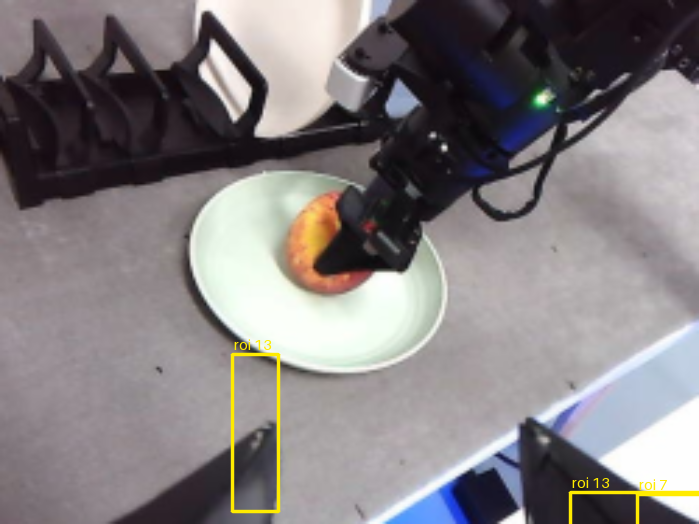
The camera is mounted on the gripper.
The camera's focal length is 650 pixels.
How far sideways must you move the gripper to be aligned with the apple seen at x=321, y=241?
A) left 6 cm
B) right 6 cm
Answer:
A
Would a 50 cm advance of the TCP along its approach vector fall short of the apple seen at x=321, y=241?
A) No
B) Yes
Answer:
A
